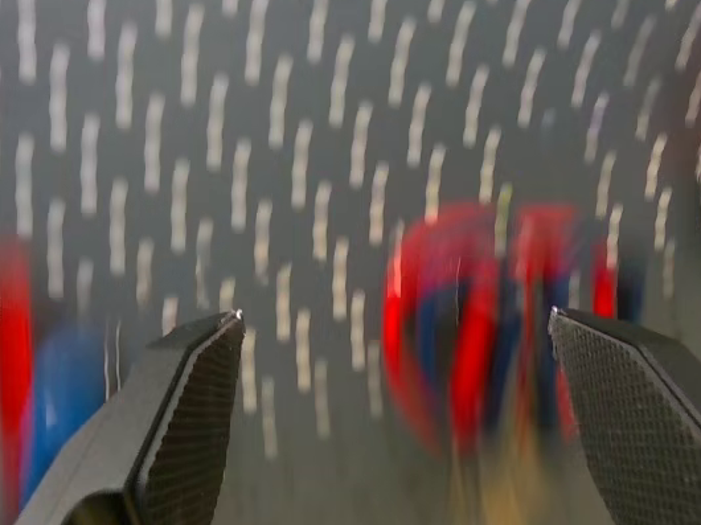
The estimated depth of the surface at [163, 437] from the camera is 0.06 meters.
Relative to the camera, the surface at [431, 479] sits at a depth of 0.22 meters.
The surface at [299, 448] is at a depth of 0.21 meters.
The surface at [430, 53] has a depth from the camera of 0.18 meters.
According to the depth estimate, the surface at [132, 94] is 0.17 meters from the camera.
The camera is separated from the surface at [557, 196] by 0.20 meters.
